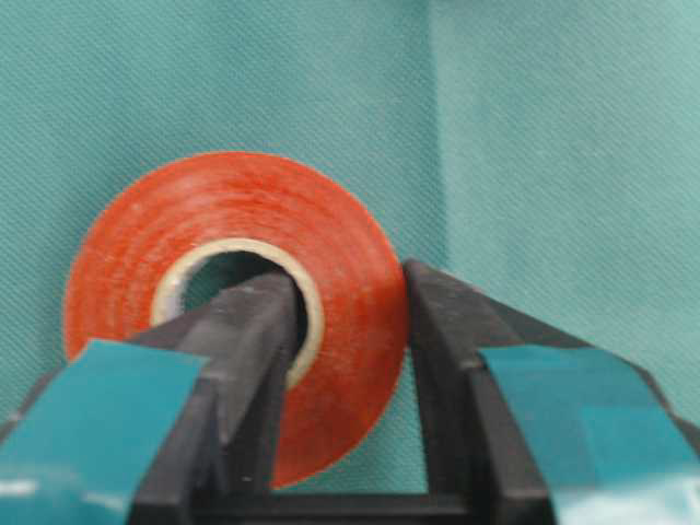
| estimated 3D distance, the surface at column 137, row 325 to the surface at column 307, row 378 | 4 cm. |
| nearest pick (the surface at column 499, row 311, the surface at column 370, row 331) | The surface at column 499, row 311. |
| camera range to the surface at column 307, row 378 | 14 cm. |
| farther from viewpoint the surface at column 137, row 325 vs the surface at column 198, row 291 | The surface at column 198, row 291. |
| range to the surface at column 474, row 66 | 16 cm. |
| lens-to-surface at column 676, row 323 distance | 17 cm. |
